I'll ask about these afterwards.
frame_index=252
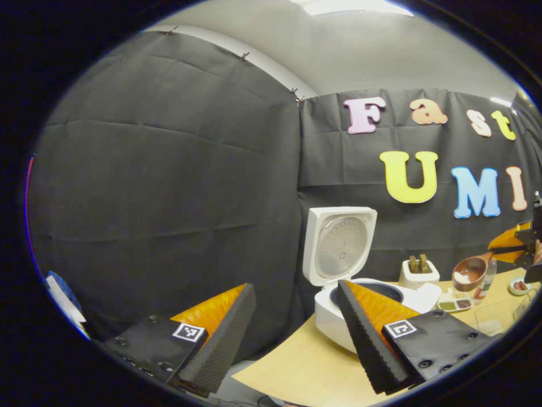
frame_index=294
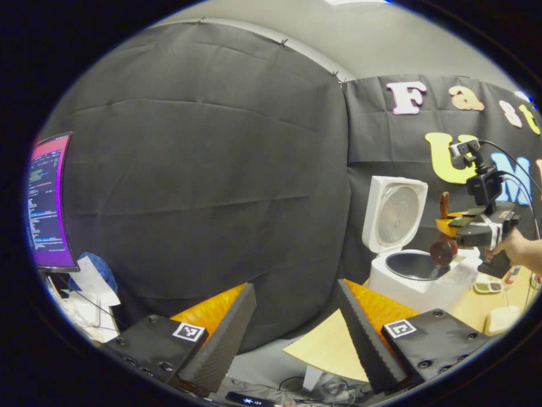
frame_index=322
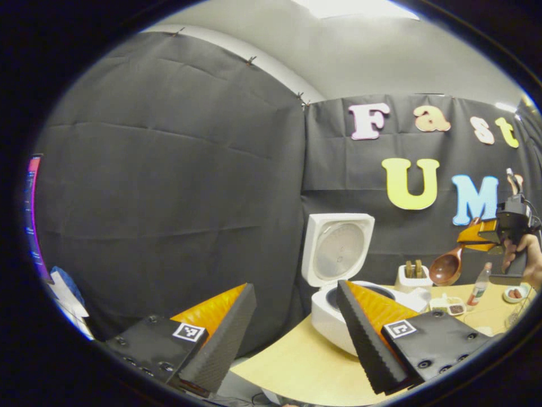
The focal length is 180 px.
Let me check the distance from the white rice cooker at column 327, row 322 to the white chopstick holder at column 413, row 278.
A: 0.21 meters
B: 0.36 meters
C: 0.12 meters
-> B
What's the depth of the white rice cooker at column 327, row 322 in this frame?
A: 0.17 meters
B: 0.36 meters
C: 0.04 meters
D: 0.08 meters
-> B
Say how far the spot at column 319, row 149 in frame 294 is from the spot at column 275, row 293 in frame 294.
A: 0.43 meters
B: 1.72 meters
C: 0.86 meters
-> C
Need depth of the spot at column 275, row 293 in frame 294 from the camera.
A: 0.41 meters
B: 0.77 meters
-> B
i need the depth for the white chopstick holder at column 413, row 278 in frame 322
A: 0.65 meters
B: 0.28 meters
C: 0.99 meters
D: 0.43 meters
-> D
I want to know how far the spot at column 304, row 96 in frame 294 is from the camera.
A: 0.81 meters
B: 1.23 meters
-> A
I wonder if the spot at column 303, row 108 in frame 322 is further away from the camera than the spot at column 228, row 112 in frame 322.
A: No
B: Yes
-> B
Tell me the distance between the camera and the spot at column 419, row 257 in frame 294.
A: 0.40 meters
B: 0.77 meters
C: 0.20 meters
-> A
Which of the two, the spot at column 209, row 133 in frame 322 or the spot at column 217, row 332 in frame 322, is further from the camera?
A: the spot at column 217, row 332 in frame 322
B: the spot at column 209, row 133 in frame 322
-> B
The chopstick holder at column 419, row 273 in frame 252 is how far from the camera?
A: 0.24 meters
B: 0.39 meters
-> B
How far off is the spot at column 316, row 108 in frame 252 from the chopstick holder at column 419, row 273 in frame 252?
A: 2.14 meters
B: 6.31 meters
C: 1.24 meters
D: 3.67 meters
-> C
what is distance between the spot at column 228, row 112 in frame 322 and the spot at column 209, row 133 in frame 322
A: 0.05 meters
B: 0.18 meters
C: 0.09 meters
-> B
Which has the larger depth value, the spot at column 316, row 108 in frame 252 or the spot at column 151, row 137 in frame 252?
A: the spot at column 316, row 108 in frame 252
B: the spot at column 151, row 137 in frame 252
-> A
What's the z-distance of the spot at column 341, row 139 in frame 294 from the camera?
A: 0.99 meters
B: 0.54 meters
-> A
